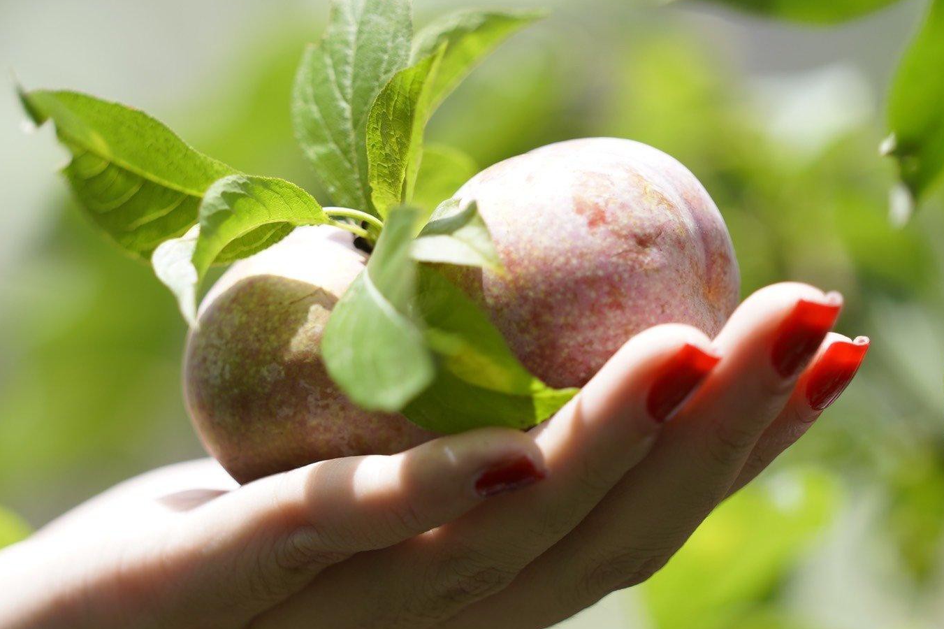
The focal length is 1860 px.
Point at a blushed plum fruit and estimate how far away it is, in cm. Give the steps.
Pixel: (596, 254)
Opposite edges: (460, 272), (729, 243)
Apparent size = √((729 − 460)² + (272 − 243)²) = 271 px
True size ≈ 4.5 cm
Depth = focal length × true size ÷ apparent size = 1860 × 4.5 ÷ 271 = 30.9 cm
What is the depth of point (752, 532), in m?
0.51
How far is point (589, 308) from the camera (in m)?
0.31
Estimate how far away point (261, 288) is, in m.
0.33
